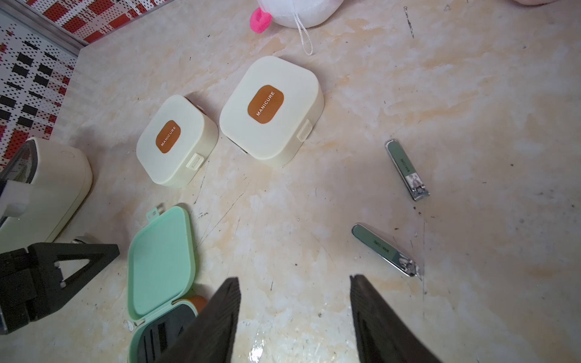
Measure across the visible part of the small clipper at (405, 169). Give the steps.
True size ≈ 5.8 cm
Opposite edges: (388, 140), (422, 198)
Size in pixels = √((422 - 388)² + (198 - 140)²) = 67 px
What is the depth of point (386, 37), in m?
0.235
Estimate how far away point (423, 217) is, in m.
0.177
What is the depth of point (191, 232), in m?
0.268
